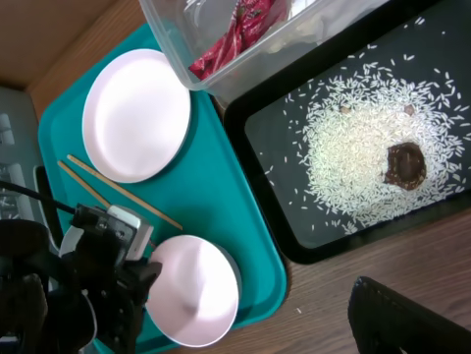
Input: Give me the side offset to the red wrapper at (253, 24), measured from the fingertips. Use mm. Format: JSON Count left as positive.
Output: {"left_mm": -56}
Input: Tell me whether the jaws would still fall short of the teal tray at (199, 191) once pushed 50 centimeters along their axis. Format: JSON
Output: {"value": false}
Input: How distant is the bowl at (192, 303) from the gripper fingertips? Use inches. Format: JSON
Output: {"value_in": 12.2}
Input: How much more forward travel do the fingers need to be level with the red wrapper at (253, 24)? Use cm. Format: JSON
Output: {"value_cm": 28.1}
